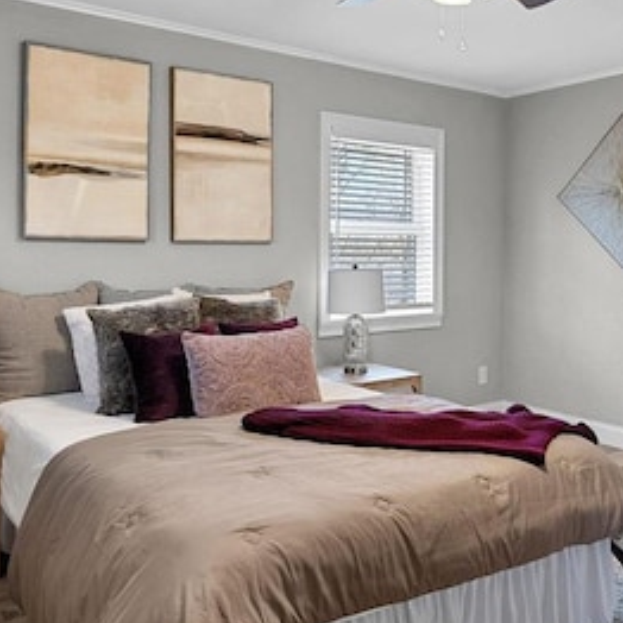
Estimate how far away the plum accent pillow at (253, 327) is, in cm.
326.0
